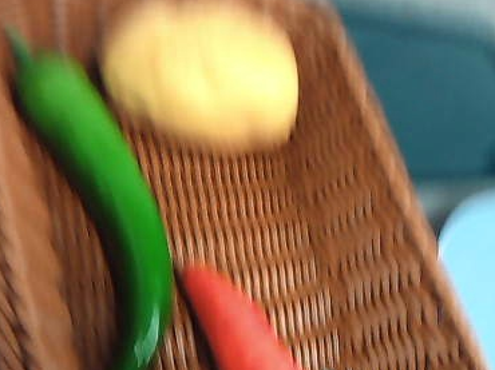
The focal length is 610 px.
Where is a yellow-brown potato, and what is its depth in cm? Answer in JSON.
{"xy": [200, 64], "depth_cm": 26.9}
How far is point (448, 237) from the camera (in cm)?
39.2
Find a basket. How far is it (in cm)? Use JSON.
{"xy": [316, 225], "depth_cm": 32.6}
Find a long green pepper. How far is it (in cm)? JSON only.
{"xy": [66, 110], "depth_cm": 25.3}
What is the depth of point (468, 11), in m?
0.560
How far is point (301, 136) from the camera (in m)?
0.337
